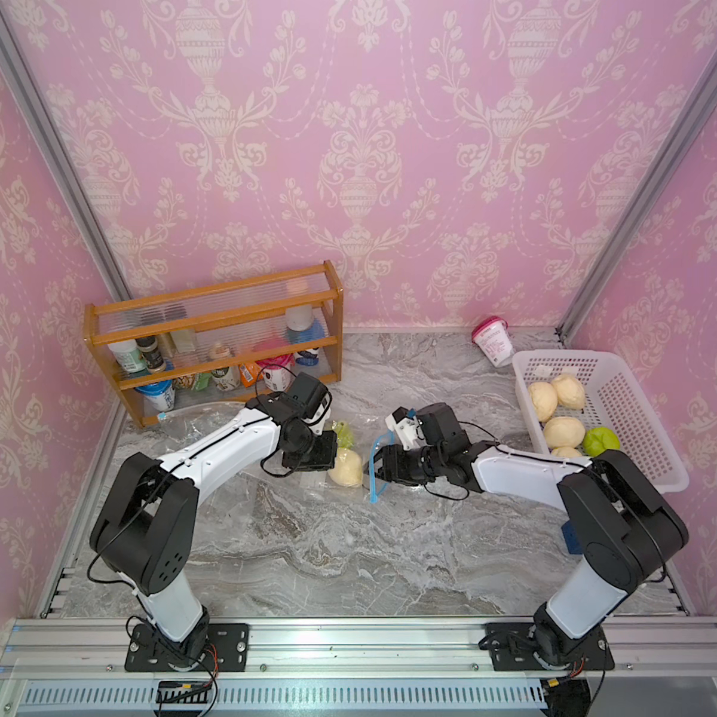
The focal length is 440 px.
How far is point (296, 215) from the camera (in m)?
0.991
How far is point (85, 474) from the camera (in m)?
1.004
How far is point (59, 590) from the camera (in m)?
0.840
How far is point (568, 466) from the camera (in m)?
0.539
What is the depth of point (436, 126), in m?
0.840
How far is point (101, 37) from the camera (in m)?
0.743
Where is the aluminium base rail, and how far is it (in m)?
(437, 656), 0.744 m
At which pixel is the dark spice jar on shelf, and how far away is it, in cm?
(150, 348), 89.1 cm
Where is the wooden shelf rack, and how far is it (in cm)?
(170, 351), 95.4 cm
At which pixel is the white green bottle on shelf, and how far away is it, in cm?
(127, 353), 89.9 cm
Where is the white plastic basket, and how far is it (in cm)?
(613, 401), 102.9 cm
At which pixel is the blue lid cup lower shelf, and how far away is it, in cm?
(160, 397), 98.8 cm
